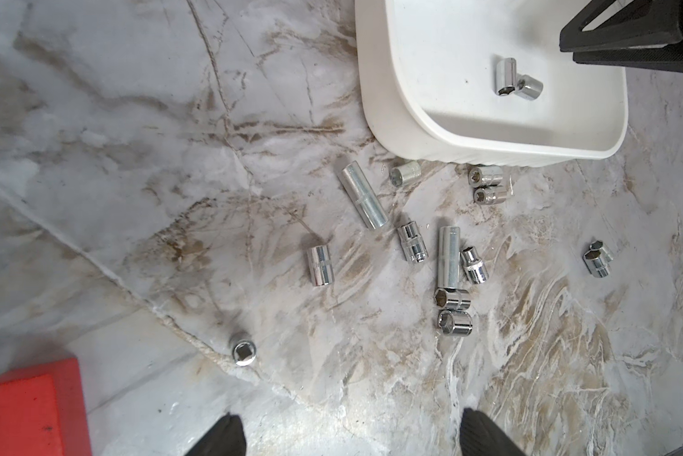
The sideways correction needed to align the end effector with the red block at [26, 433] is 0.141m left.
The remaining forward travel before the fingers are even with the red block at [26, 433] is 0.023m.
